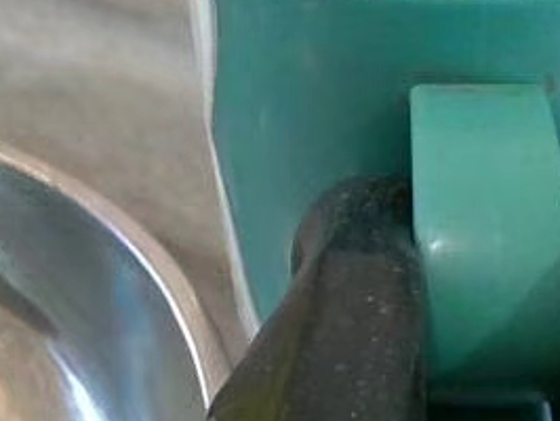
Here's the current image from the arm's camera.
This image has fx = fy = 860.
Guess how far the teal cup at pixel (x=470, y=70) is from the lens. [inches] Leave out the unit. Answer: 3.5
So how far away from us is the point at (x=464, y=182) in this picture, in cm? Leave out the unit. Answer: 7.8
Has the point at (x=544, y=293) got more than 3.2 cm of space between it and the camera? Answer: yes
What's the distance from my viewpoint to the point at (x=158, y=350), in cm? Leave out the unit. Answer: 15.4
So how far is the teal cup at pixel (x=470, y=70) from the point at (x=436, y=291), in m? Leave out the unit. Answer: 0.028
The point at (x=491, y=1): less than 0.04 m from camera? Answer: no
